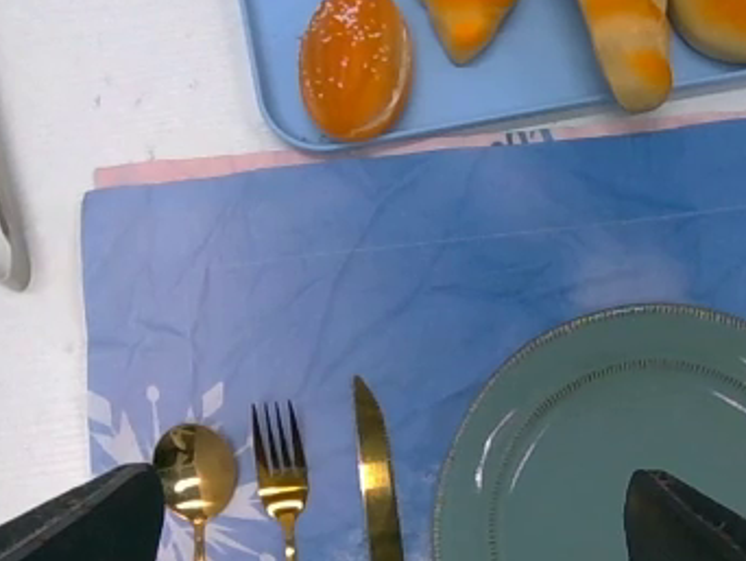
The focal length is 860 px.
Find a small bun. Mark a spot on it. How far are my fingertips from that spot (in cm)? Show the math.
Where the fingertips would meet: pixel (393, 483), depth ≈ 14.9 cm
Small bun: pixel (356, 57), depth ≈ 40.4 cm
Ahead = object depth - fingertip depth = 40.4 - 14.9 = 25.5 cm
Right of the fingertips ≈ -2.7 cm
Down from the fingertips ≈ -17.3 cm
Total distance = sqrt(ahead^2 + right^2 + down^2) = sqrt(25.5^2 + (-2.7)^2 + (-17.3)^2) = 30.9 cm
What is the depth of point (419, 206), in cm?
43.8
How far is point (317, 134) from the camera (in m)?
0.442
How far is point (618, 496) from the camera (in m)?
0.413
